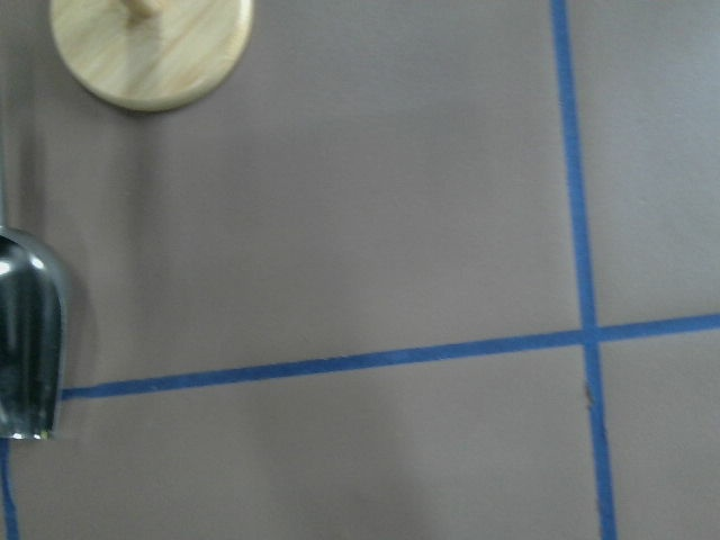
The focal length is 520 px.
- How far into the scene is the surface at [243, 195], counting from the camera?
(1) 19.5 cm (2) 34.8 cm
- 2
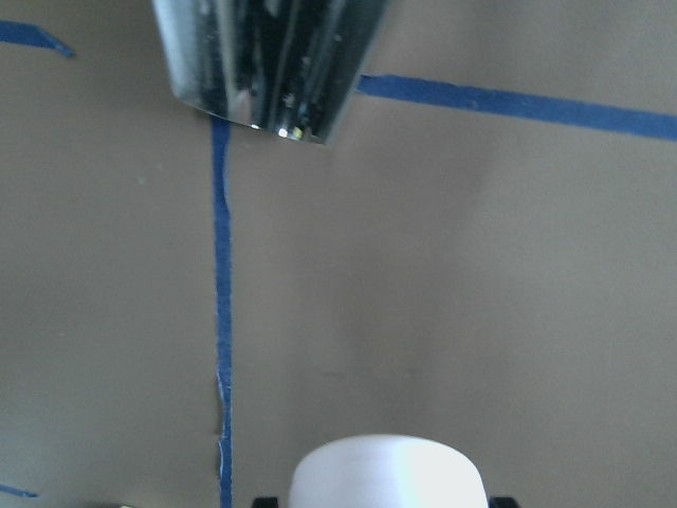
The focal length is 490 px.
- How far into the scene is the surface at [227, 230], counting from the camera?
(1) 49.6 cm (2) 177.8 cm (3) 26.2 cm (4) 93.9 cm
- 3
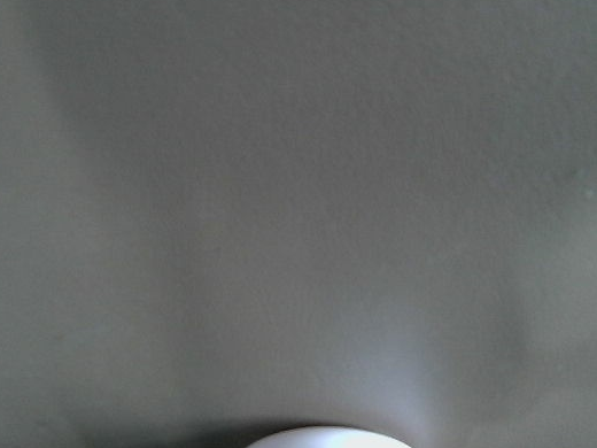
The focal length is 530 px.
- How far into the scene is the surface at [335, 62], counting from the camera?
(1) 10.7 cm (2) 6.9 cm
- 2
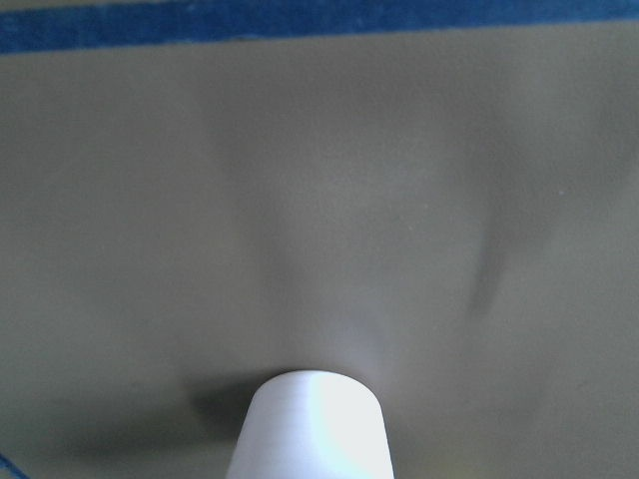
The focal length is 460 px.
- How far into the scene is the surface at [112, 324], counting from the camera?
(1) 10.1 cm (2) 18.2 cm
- 2
